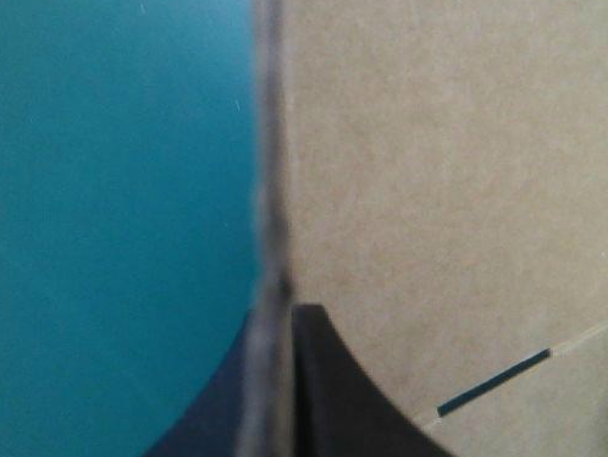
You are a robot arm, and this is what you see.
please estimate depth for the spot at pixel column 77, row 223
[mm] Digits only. 316
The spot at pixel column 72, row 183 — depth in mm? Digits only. 313
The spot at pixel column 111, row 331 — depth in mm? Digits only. 323
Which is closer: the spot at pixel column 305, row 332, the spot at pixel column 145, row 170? spot at pixel column 305, row 332
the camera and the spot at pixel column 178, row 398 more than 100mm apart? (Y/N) Y
